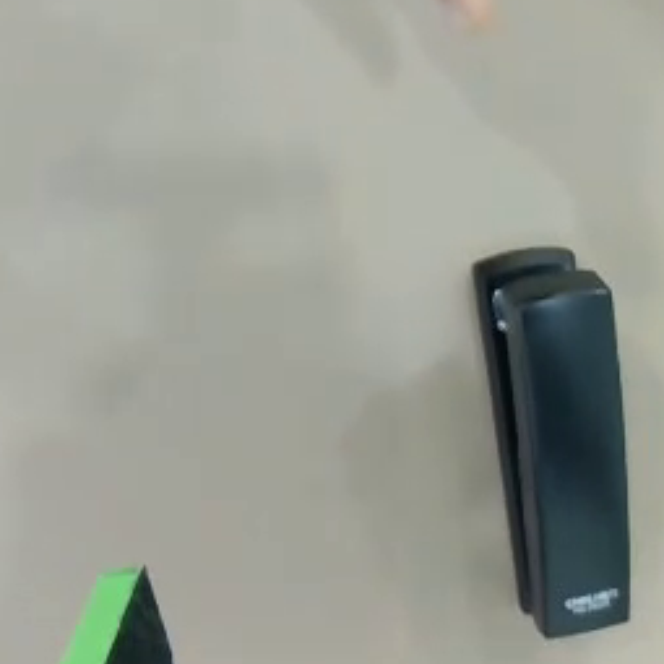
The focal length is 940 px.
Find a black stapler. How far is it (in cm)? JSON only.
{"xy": [542, 311], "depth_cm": 24.5}
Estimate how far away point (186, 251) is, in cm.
29.8
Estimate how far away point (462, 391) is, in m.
0.302
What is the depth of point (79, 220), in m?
0.297
